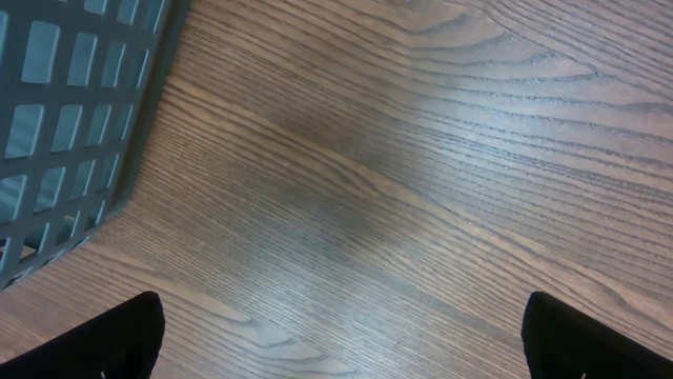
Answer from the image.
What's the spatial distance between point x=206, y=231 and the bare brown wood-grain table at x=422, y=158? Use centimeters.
18.4 cm
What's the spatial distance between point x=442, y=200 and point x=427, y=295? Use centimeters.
7.8 cm
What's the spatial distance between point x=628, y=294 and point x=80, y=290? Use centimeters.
45.9 cm
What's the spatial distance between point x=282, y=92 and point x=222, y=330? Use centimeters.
21.2 cm
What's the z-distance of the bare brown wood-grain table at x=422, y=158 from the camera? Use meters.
0.251 m
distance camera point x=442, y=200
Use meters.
0.255 m
